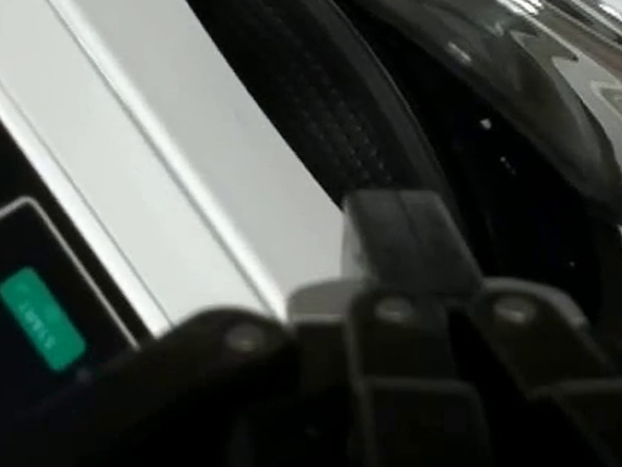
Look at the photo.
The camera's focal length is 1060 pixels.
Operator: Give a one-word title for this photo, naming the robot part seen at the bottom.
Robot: Gripper
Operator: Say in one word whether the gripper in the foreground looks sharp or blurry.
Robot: Blurry
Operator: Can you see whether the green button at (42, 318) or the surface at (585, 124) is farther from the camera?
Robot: surface at (585, 124)
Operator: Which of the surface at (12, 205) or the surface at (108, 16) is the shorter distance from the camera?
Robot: surface at (12, 205)
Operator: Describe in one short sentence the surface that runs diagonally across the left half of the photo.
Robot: It is a smooth, pale grey or white panel with straight ridges along it.
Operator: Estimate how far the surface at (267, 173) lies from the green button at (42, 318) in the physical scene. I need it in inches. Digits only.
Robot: 4.2
